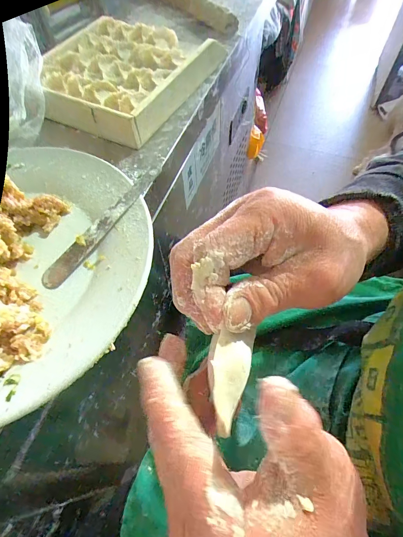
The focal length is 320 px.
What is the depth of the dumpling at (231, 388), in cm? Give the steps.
Opposite edges: (233, 333), (218, 436)
True size ≈ 5.3 cm
Size in pixels = √((233 - 218)² + (436 - 333)²) = 104 px
Distance from the camera = focal length × true size / size in pixels = 320 × 5.3 / 104 = 16.3 cm
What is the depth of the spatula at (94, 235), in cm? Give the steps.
Opposite edges: (158, 168), (44, 287)
True size ≈ 15.8 cm
Size in pixels = √((158 - 44)² + (287 - 168)²) = 165 px
Distance from the camera = focal length × true size / size in pixels = 320 × 15.8 / 165 = 30.6 cm
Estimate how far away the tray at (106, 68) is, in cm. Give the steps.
Opposite edges: (43, 58), (224, 58)
True size ≈ 25.7 cm
Size in pixels = 224 - 43 = 181 px
Distance from the camera = focal length × true size / size in pixels = 320 × 25.7 / 181 = 45.4 cm
